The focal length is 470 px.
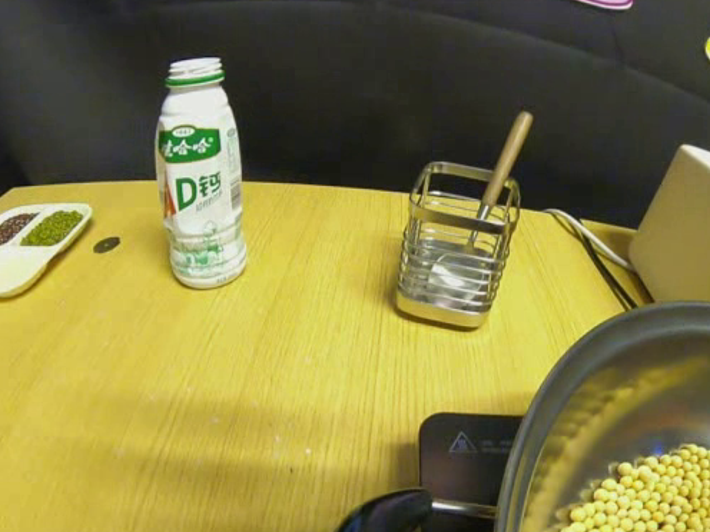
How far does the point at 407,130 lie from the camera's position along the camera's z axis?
592mm

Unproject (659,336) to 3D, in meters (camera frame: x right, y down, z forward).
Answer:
(0.132, 0.031, 0.166)

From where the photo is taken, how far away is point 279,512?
0.675 ft

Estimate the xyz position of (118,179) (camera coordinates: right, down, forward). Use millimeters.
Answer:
(-350, -157, 605)

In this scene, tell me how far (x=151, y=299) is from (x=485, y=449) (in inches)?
11.86

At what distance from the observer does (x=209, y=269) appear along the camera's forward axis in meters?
0.37

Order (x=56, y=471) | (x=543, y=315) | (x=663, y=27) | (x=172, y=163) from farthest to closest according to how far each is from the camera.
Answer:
1. (x=663, y=27)
2. (x=543, y=315)
3. (x=172, y=163)
4. (x=56, y=471)

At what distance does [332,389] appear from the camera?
285 mm

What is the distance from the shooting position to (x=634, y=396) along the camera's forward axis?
0.576ft

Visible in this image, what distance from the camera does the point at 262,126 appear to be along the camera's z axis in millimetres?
592

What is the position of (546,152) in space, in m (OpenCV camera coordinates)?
(0.253, -0.188, 0.578)

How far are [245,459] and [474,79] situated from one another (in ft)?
1.82

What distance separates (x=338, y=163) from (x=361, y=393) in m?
0.42

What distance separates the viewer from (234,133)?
0.33 metres

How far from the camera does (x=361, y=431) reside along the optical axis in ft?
0.84

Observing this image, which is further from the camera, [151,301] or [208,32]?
[208,32]

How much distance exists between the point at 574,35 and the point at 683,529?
24.09 inches

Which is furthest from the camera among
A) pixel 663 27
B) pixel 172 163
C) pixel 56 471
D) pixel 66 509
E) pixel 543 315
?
pixel 663 27

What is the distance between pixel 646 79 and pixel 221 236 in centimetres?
56.8

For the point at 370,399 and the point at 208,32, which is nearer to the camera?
the point at 370,399

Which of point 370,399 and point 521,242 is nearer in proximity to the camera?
point 370,399

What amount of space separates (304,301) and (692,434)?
0.973 feet

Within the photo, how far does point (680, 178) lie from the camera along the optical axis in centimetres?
35.7
